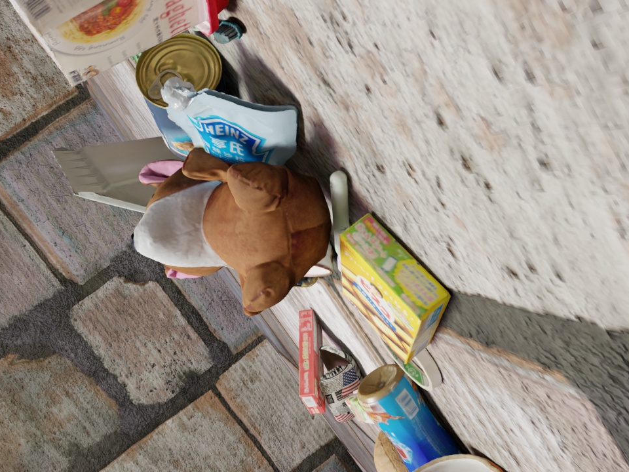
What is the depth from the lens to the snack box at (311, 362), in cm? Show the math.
Edges: (307, 309), (313, 414)
True size parallel to the image plane ≈ 17.0 cm
Size in pixels = sqrt((313 - 307)^2 + (414 - 309)^2) = 105 px
Focal length ≈ 600 px
Depth = focal length * true size / size in pixels = 600 * 17.0 / 105 = 97.1 cm
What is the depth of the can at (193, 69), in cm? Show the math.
Edges: (181, 33), (181, 157)
True size parallel to the image plane ≈ 11.7 cm
Size in pixels = 157 - 33 = 124 px
Depth = focal length * true size / size in pixels = 600 * 11.7 / 124 = 56.6 cm
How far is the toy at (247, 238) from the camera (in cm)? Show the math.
Edges: (157, 184), (319, 262)
True size parallel to the image plane ≈ 15.0 cm
Size in pixels = sqrt((319 - 157)^2 + (262 - 184)^2) = 180 px
Depth = focal length * true size / size in pixels = 600 * 15.0 / 180 = 50.0 cm
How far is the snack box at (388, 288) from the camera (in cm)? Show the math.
Edges: (339, 236), (435, 332)
True size parallel to the image plane ≈ 11.0 cm
Size in pixels = sqrt((435 - 339)^2 + (332 - 236)^2) = 136 px
Depth = focal length * true size / size in pixels = 600 * 11.0 / 136 = 48.5 cm
